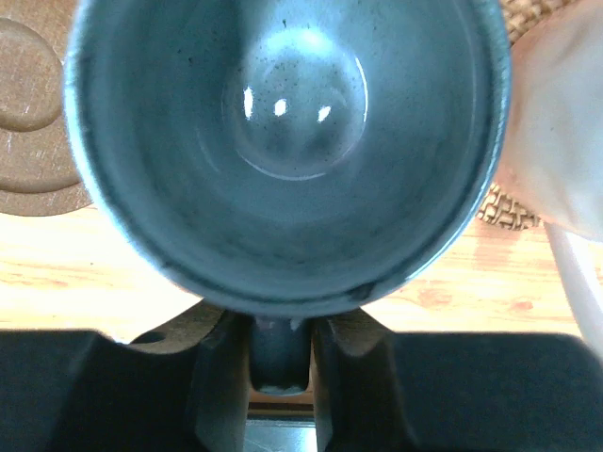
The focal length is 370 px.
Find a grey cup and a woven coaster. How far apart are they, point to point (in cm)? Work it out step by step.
Grey cup: pixel (289, 153), depth ≈ 11.6 cm
Woven coaster: pixel (501, 211), depth ≈ 17.0 cm
Offset in the image plane ≈ 9.9 cm
Depth offset = 17.0 - 11.6 = 5.4 cm
Total distance = sqrt(offset in the image plane^2 + depth offset^2) = sqrt(9.9^2 + 5.4^2) = 11.3 cm
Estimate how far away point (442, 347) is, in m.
0.033
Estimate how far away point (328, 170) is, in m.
0.116
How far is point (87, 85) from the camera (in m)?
0.068
